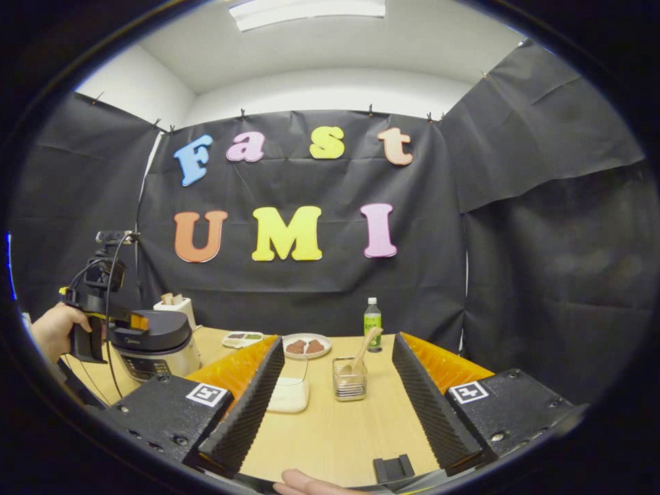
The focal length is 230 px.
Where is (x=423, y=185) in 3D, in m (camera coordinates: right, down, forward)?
(0.527, -0.402, 1.123)

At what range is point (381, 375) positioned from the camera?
53.3cm

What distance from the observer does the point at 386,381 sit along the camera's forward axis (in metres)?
0.497

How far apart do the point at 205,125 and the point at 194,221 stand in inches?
30.49

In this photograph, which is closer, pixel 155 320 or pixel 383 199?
pixel 155 320

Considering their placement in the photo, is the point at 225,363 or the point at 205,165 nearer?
the point at 225,363

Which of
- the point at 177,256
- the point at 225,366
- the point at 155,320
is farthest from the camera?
the point at 177,256

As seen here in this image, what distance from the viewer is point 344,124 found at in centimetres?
119.2

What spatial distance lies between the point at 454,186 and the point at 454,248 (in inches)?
16.13

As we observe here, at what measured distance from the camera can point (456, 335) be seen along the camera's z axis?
99.0 cm

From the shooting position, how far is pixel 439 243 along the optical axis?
1065mm

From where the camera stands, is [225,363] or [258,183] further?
[258,183]

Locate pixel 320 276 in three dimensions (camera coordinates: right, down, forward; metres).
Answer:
(-0.050, 0.166, 1.097)

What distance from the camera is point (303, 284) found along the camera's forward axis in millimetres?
1091

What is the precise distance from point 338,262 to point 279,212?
426mm

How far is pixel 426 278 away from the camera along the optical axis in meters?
1.059

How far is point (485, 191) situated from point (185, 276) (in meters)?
1.565

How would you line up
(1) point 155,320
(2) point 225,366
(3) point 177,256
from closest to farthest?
(2) point 225,366, (1) point 155,320, (3) point 177,256

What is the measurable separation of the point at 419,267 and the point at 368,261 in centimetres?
27.3

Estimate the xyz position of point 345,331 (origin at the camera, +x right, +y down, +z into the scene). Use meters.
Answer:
(0.078, 0.491, 1.060)

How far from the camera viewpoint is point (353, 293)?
3.549ft

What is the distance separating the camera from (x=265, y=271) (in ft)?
3.555

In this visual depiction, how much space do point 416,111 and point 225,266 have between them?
1.725 meters
